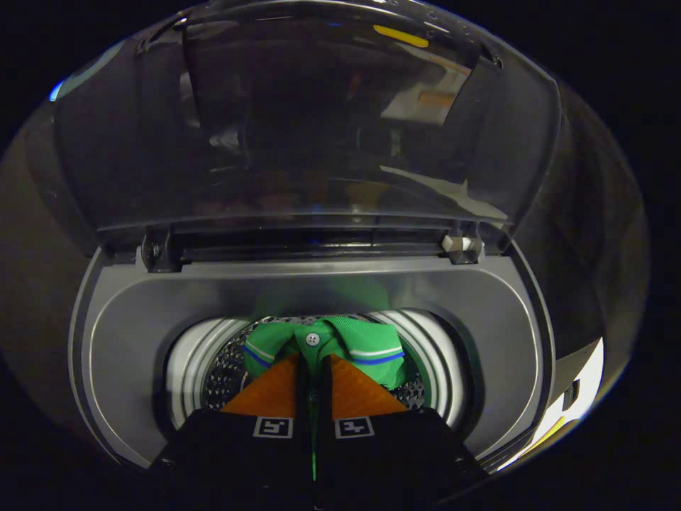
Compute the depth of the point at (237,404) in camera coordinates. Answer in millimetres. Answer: about 75 millimetres
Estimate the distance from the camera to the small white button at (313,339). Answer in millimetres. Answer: about 143 millimetres
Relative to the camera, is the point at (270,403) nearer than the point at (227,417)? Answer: no
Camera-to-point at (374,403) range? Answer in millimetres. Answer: about 81 millimetres
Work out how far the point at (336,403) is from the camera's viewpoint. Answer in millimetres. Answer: about 82 millimetres
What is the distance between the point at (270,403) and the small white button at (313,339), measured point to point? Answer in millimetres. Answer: about 65 millimetres
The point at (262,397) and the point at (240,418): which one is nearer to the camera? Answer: the point at (240,418)
